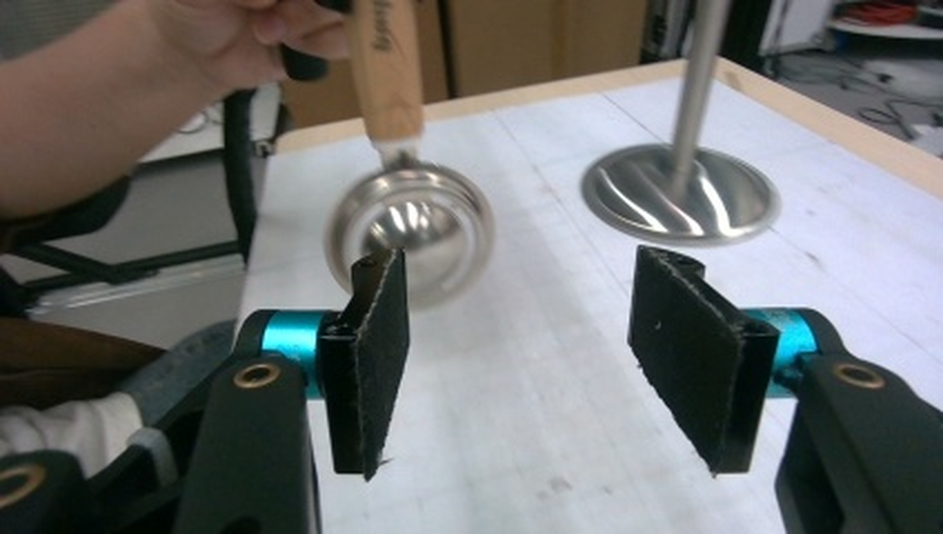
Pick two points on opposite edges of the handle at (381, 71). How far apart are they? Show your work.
Real size ≈ 2.2 cm
Opposite edges: (355, 74), (419, 67)
Apparent size = √((419 - 355)² + (74 - 67)²) = 64 px
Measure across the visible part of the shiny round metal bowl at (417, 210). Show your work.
Real size ≈ 6.9 cm
Opposite edges: (334, 212), (491, 253)
Apparent size = √((491 - 334)² + (253 - 212)²) = 162 px
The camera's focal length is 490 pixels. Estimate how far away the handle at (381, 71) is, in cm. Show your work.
Depth = focal length × real size / apparent size = 490 × 2.2 / 64 = 16.8 cm
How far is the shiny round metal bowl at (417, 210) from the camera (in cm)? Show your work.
Depth = focal length × real size / apparent size = 490 × 6.9 / 162 = 20.9 cm
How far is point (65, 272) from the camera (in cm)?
153.4
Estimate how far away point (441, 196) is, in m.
0.193
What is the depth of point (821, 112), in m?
0.487
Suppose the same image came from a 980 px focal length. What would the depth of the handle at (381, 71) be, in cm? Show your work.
Depth = focal length × real size / apparent size = 980 × 2.2 / 64 = 33.7 cm
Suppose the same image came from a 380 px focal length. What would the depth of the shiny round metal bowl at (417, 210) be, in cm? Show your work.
Depth = focal length × real size / apparent size = 380 × 6.9 / 162 = 16.2 cm
